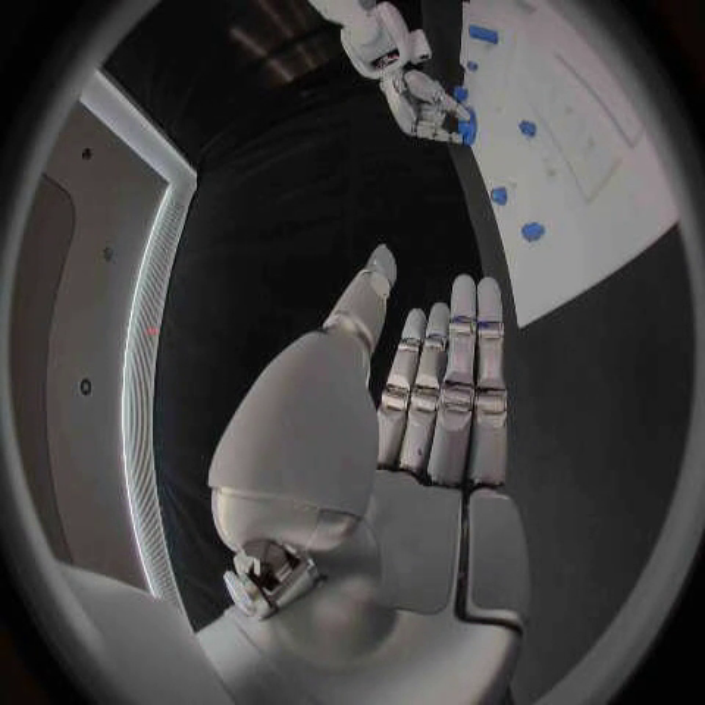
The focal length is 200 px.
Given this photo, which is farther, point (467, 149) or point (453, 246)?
point (453, 246)

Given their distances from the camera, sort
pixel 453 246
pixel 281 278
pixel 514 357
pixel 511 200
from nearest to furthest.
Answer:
1. pixel 511 200
2. pixel 514 357
3. pixel 453 246
4. pixel 281 278

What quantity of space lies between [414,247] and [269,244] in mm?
610

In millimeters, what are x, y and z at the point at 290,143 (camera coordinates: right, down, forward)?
(-369, -939, 832)

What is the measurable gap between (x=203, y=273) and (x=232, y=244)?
236 millimetres

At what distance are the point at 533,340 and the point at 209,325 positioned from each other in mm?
1133

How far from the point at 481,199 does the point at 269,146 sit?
3.992ft

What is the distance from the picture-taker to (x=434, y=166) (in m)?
0.63

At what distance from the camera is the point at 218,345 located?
78.0cm

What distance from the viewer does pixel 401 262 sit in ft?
2.06

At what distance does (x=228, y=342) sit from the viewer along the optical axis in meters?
0.77

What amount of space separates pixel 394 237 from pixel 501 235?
17.56 inches

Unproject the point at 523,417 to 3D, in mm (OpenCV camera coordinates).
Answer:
(251, 78, 230)

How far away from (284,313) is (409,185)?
24.60 inches

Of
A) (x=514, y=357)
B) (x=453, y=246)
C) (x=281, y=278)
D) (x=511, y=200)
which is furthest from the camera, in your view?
(x=281, y=278)

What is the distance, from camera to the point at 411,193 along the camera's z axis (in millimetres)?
641

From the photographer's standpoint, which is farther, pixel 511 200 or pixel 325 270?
pixel 325 270

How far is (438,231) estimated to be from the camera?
0.60 meters

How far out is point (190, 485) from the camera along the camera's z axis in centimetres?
73.5

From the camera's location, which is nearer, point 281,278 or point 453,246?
point 453,246

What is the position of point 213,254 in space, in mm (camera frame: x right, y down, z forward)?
(-777, -431, 866)

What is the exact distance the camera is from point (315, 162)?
773 millimetres

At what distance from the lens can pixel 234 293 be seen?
0.79m
